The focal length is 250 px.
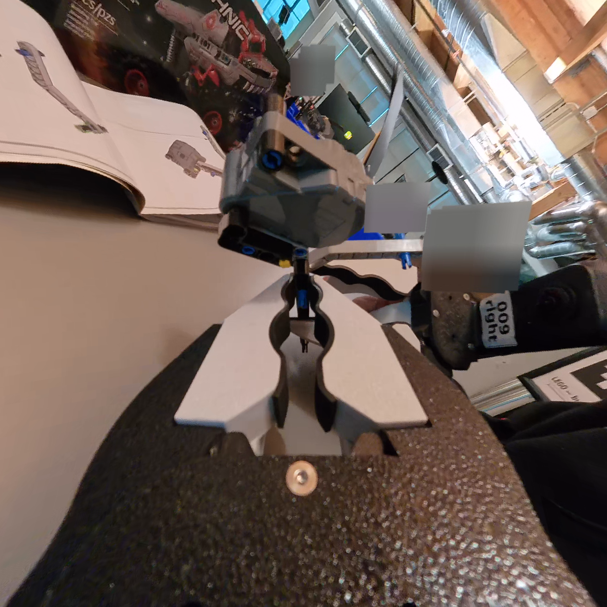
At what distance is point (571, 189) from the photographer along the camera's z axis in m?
3.000

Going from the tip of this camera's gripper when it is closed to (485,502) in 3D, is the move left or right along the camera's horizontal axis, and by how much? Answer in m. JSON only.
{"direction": "right", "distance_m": 0.036}

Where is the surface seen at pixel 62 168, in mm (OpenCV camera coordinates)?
(-139, -78, 147)

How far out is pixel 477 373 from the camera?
3.599 meters

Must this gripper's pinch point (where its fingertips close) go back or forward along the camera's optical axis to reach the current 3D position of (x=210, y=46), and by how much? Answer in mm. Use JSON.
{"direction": "forward", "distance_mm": 96}

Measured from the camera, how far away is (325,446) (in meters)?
0.194

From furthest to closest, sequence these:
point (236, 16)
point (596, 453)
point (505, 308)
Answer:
1. point (236, 16)
2. point (596, 453)
3. point (505, 308)

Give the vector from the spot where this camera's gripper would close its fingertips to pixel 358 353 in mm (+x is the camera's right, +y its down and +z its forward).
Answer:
(18, 31, -69)

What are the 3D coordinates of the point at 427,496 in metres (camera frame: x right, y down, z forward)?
(0.023, 0.036, 0.047)

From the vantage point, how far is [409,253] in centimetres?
18.4

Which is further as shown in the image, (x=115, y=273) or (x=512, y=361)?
(x=512, y=361)

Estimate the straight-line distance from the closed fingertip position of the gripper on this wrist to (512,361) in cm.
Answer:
427.6

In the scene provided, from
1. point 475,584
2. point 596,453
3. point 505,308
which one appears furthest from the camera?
point 596,453

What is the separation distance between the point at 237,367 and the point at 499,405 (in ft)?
14.075

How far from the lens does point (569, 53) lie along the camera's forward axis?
8.084 feet

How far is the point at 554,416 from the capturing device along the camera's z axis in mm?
267

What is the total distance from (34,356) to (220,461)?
9.3 centimetres

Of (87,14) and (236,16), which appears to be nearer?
(87,14)

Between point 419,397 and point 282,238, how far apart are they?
0.077m

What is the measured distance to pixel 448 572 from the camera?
0.039 meters

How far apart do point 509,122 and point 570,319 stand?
4501 millimetres

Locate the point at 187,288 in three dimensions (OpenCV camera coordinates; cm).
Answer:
(-7.9, -1.0, 17.2)

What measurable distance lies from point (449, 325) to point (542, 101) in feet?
13.097

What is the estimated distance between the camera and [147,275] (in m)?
0.153

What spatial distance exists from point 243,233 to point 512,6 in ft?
15.621

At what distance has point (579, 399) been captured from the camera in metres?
0.533

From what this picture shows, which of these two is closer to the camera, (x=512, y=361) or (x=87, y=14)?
(x=87, y=14)
